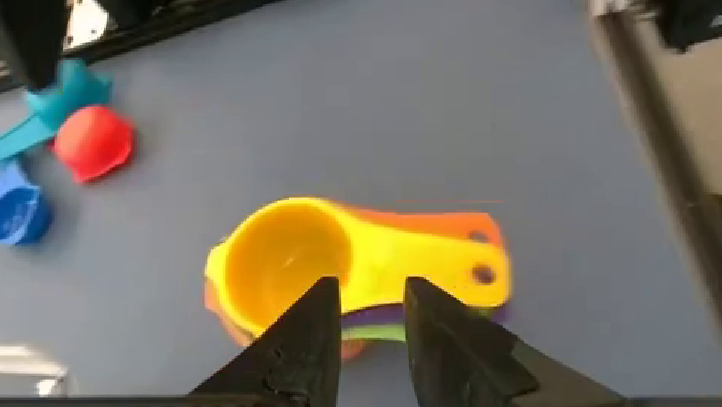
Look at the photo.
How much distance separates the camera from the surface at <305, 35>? In camera coordinates, the surface at <305, 35> has a depth of 38.5 centimetres.
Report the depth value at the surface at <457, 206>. Looking through the camera, the surface at <457, 206> is about 28.8 centimetres away.
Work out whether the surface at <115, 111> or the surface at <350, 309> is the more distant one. Looking at the surface at <115, 111> and the surface at <350, 309>, the one further back is the surface at <115, 111>.
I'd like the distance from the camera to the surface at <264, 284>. From the look of it, the surface at <264, 284> is 24.1 centimetres from the camera.
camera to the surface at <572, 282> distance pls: Seen from the camera, the surface at <572, 282> lies at a depth of 25.3 centimetres.
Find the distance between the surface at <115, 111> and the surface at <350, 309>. The distance separating the surface at <115, 111> and the surface at <350, 309> is roughly 32.2 centimetres.
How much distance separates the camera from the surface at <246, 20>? From the viewpoint of this photo, the surface at <246, 20> is 41.4 centimetres away.
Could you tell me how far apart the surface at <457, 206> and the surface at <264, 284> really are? The distance of the surface at <457, 206> from the surface at <264, 284> is about 12.2 centimetres.
